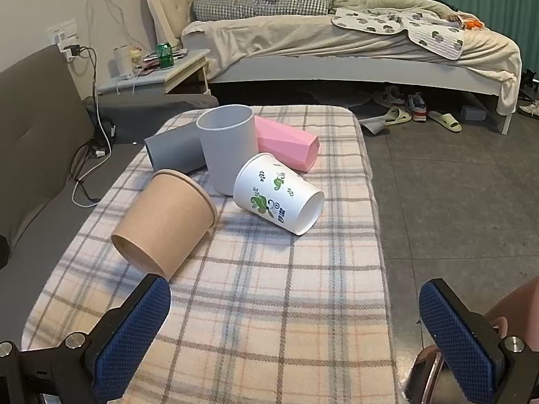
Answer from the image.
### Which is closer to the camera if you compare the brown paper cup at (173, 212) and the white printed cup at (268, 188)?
brown paper cup

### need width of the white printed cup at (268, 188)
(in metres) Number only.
0.058

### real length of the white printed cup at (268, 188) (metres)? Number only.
0.102

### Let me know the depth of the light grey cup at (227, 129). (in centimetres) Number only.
31.9

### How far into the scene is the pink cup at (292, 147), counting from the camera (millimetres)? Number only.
396

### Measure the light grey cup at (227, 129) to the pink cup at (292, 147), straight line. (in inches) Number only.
4.1

